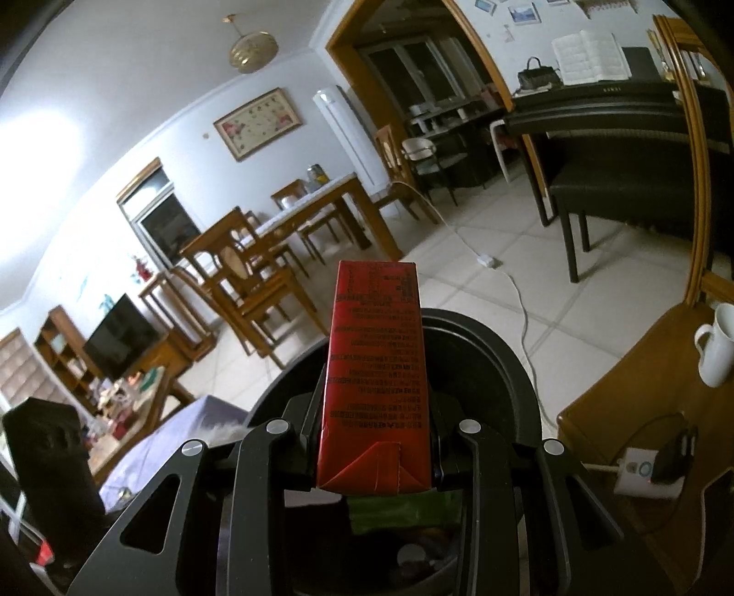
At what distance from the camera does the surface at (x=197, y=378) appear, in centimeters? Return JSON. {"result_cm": 254.1}
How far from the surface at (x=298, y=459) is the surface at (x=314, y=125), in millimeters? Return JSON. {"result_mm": 3973}
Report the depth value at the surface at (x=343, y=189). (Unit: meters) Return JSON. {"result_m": 1.922}
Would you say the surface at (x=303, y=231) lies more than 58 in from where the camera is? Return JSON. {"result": true}
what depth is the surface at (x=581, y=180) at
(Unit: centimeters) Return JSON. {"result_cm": 83.4}
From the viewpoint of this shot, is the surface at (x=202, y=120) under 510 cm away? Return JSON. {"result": true}
